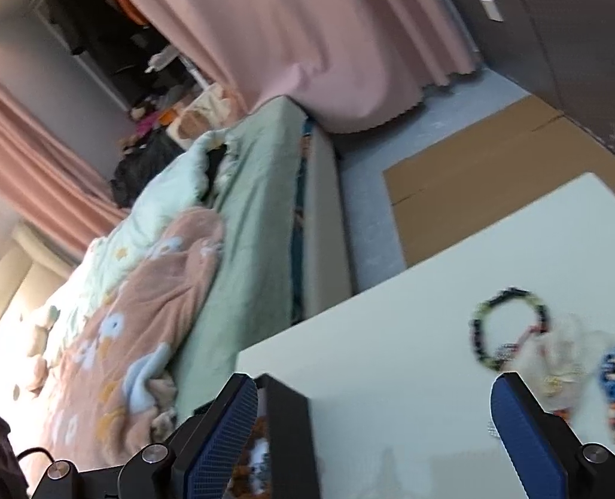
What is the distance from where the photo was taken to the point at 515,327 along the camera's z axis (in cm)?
23.2

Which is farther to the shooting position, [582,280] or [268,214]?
[268,214]

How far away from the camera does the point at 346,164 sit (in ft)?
5.400

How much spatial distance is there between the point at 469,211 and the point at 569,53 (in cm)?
54.4

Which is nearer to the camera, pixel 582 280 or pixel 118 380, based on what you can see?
pixel 582 280

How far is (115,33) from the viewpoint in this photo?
173.3 cm

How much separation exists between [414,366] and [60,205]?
232.9cm

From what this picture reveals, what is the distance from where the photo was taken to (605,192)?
236 mm

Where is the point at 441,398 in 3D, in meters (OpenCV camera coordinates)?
(0.095, 0.108, 0.239)

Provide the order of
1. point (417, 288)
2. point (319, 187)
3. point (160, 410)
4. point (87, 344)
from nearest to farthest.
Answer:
point (417, 288) < point (160, 410) < point (87, 344) < point (319, 187)

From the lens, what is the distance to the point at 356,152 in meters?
1.665

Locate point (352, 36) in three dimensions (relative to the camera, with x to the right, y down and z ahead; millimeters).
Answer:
(144, -864, 1304)

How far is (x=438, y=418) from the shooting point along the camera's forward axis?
23.0 centimetres

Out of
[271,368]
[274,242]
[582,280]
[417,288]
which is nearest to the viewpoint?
[582,280]

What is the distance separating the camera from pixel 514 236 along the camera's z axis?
0.282 metres

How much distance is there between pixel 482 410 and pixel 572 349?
74mm

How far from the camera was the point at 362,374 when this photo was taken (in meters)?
0.303

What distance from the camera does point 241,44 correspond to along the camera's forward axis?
1.384 metres

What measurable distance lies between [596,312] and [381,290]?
0.202m

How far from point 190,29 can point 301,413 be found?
1562 millimetres

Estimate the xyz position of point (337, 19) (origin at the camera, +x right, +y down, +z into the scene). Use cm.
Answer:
(7.7, -92.8, 127.5)

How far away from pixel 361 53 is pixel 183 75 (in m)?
1.597

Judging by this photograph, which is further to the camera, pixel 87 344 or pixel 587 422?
pixel 87 344
